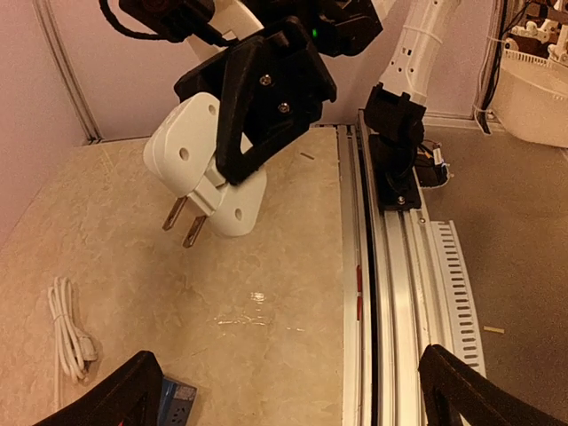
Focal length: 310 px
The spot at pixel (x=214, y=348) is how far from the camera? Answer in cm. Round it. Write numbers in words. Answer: Thirty-four centimetres.
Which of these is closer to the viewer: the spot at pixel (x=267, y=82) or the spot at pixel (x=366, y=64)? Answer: The spot at pixel (x=267, y=82).
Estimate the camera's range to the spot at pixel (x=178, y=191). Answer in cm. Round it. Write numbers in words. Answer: Thirteen centimetres.
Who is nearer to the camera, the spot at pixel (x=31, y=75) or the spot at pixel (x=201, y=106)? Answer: The spot at pixel (x=201, y=106).
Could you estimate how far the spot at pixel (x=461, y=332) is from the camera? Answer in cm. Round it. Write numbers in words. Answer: Thirty-two centimetres.
